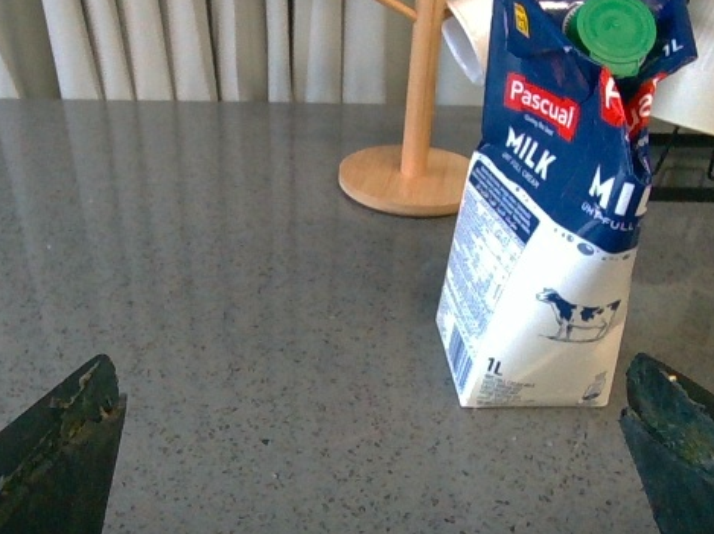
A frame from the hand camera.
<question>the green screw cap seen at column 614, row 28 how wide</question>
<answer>The green screw cap seen at column 614, row 28: about 3.0 cm.</answer>
